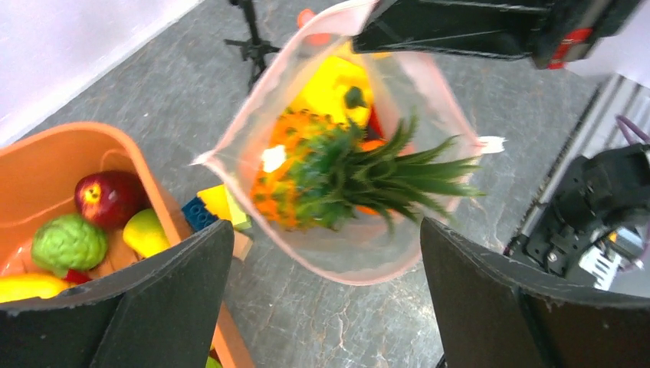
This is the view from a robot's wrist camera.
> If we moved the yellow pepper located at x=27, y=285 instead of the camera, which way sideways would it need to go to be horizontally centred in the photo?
Right
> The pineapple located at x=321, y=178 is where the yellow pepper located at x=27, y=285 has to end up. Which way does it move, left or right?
Right
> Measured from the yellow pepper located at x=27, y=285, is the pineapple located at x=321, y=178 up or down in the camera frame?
Up
